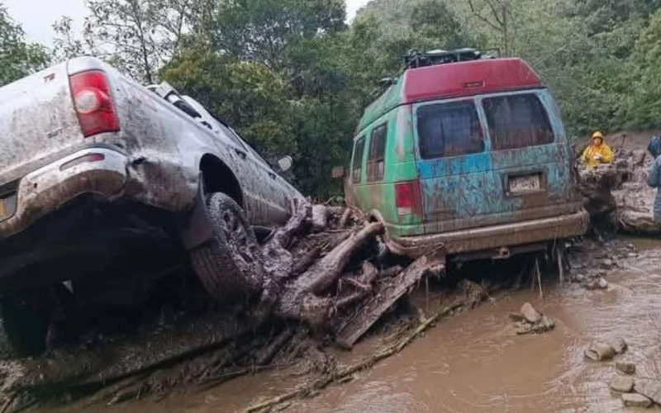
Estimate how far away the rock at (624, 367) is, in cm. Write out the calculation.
Edges: (615, 366), (635, 368)
True size ≈ 12.2 cm
Size in pixels = √((635 - 615)² + (368 - 366)²) = 20 px
Focal length ≈ 560 px
Depth = focal length · true size / size in pixels = 560 · 12.2 / 20 = 341.6 cm
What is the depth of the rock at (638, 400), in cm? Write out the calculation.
Edges: (621, 399), (652, 401)
True size ≈ 15.4 cm
Size in pixels = √((652 - 621)² + (401 - 399)²) = 31 px
Depth = focal length · true size / size in pixels = 560 · 15.4 / 31 = 278.2 cm
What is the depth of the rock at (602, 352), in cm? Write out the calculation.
Edges: (584, 352), (616, 352)
True size ≈ 19.9 cm
Size in pixels = 616 - 584 = 32 px
Depth = focal length · true size / size in pixels = 560 · 19.9 / 32 = 348.2 cm
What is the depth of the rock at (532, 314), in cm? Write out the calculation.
Edges: (522, 305), (539, 322)
True size ≈ 19.0 cm
Size in pixels = √((539 - 522)² + (322 - 305)²) = 24 px
Depth = focal length · true size / size in pixels = 560 · 19.0 / 24 = 443.3 cm
